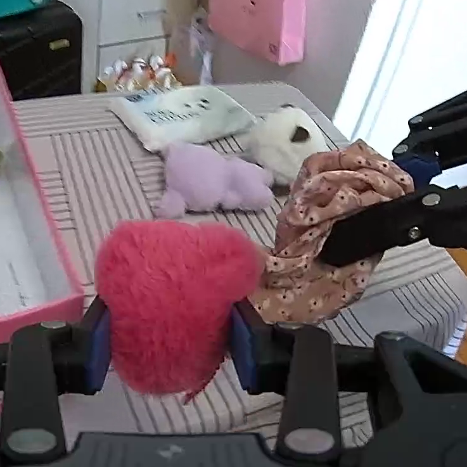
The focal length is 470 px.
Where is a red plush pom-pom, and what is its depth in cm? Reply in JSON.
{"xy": [170, 279], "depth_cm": 13.9}
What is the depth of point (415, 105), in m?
1.125
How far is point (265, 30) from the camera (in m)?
1.078
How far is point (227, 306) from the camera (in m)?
0.140
